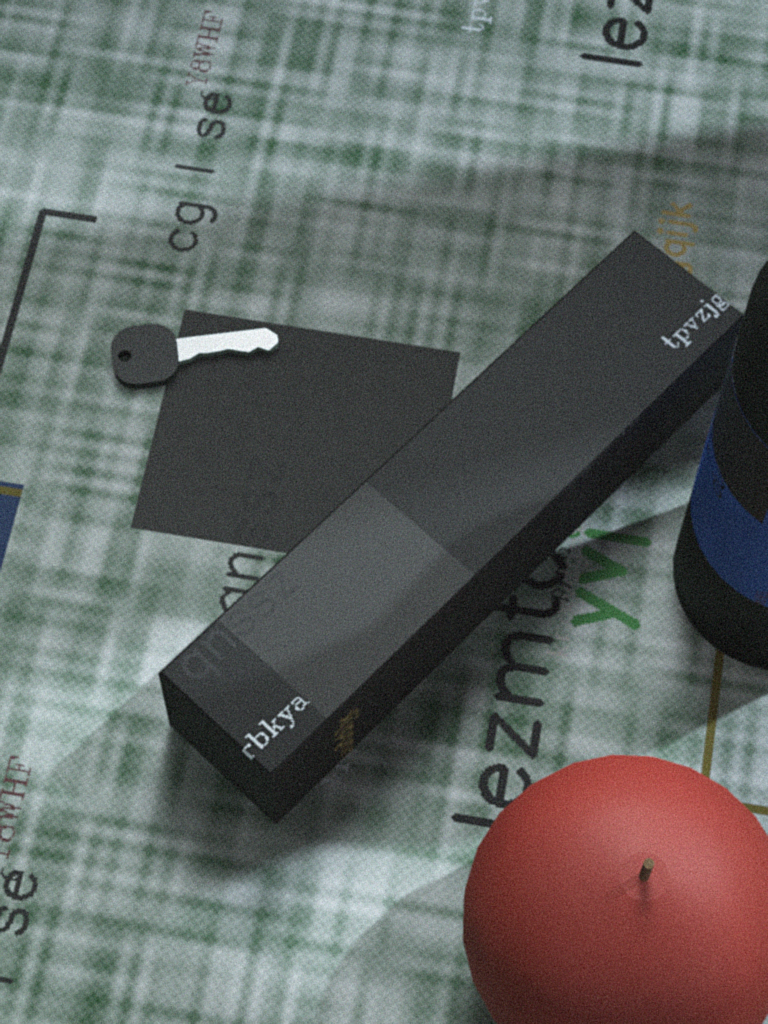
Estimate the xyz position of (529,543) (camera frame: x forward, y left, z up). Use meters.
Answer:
(0.619, -0.040, -0.009)

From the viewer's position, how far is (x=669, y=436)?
0.661 m

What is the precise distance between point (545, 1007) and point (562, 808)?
0.153 feet

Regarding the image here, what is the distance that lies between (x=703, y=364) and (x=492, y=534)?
83mm

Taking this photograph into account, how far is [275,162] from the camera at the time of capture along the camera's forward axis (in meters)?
0.705

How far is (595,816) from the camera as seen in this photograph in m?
0.538

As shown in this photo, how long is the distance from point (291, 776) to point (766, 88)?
0.921 ft

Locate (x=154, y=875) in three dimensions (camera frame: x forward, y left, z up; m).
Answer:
(0.605, 0.061, -0.097)

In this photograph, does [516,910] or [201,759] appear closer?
[516,910]

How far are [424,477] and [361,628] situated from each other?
47mm

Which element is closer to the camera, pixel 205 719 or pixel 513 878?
pixel 513 878

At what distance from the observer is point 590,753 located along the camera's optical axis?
621 millimetres

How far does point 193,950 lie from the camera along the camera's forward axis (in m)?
0.596

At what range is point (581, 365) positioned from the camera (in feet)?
2.061

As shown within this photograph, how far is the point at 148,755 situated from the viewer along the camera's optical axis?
0.619m

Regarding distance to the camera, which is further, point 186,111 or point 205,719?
point 186,111

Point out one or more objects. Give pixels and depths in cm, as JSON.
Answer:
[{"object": "key", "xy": [170, 352], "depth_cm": 67.1}]

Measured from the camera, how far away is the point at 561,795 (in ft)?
1.795
